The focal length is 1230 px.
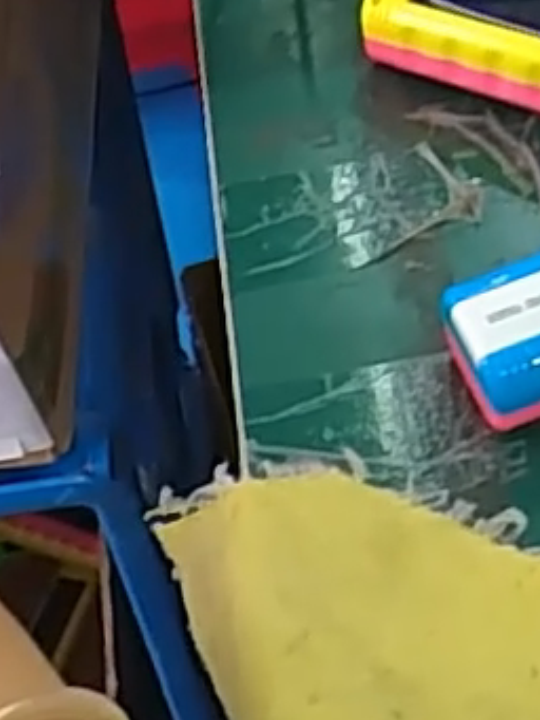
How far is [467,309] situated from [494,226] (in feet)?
0.221

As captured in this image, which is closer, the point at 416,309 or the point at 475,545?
the point at 475,545

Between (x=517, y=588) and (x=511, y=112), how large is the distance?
0.596 ft

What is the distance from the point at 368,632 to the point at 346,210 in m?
0.154

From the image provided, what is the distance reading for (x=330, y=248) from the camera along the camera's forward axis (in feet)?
1.339

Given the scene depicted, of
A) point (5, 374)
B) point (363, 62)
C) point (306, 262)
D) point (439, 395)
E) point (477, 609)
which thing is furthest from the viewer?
point (5, 374)

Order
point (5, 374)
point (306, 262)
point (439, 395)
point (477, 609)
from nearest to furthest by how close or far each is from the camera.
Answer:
point (477, 609), point (439, 395), point (306, 262), point (5, 374)

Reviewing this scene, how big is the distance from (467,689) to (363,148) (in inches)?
7.92

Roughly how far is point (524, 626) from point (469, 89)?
20.1 centimetres

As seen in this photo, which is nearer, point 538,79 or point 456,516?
point 456,516

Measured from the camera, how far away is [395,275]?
397 mm

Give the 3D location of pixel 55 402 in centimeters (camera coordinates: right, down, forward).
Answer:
(-9.7, 1.9, 56.2)

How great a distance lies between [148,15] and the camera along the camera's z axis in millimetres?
1377

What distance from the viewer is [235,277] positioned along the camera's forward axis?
40.7cm

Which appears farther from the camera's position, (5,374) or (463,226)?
(5,374)

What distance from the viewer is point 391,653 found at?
0.319 metres

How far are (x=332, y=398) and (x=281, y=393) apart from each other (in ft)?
0.052

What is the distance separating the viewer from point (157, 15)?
1.378 meters

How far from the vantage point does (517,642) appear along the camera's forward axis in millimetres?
317

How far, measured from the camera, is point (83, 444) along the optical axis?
1.988 feet

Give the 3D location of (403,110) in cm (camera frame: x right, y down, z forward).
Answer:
(4.9, -9.1, 44.1)

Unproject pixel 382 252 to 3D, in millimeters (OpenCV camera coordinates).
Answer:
(38, -36, 405)

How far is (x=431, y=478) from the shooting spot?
13.78 inches
